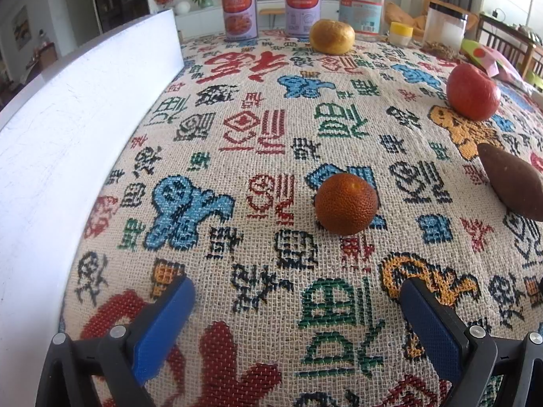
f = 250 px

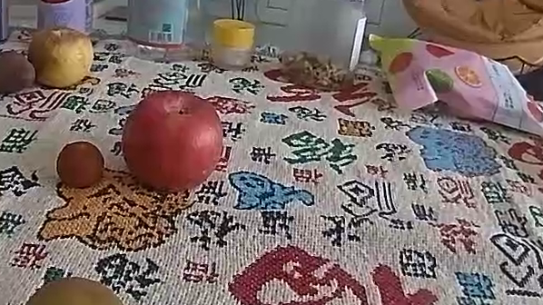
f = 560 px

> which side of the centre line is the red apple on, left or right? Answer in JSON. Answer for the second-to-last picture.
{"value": "right"}
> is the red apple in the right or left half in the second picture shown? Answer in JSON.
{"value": "left"}
